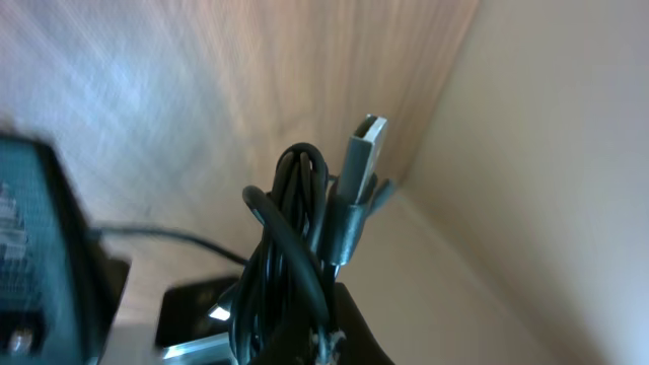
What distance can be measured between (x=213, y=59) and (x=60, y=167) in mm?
182

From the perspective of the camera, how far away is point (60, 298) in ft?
0.348

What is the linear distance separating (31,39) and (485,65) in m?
0.541

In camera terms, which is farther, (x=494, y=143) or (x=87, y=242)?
(x=494, y=143)

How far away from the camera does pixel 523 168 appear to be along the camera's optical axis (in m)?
0.563

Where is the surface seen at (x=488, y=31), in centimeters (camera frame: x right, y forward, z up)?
(23.9, 47.7, 22.2)

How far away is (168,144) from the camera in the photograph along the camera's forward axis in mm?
300

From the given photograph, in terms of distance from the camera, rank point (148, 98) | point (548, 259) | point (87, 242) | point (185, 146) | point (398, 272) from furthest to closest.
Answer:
point (398, 272) > point (548, 259) > point (185, 146) > point (148, 98) > point (87, 242)

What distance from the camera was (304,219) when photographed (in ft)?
0.343

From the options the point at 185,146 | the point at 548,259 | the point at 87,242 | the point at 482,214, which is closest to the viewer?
the point at 87,242

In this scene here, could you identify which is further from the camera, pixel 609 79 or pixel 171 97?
pixel 609 79

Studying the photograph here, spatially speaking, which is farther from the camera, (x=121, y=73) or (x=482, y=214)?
(x=482, y=214)

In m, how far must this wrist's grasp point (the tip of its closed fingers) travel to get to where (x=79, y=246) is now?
0.088

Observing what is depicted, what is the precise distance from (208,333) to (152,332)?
0.572 m

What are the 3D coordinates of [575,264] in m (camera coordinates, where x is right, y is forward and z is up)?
(0.449, 0.584, -0.145)

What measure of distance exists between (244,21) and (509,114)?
44.9 cm

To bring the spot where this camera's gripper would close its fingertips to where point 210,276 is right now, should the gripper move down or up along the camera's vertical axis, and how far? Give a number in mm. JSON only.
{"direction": "down", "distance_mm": 132}

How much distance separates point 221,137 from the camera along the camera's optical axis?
336 millimetres

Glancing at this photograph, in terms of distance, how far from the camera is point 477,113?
57.9 cm

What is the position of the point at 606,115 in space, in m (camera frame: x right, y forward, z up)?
(0.354, 0.408, 0.086)

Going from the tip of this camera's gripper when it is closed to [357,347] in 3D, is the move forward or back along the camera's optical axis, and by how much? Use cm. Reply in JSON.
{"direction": "back", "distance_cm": 3.6}

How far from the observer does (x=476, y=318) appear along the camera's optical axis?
0.832m

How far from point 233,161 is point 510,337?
819 millimetres

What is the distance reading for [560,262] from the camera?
2.005 feet

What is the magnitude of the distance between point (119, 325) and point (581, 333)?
87.1cm

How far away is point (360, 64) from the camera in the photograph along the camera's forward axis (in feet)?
1.286

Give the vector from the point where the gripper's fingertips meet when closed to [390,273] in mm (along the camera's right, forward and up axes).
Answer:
(180, 800, -211)
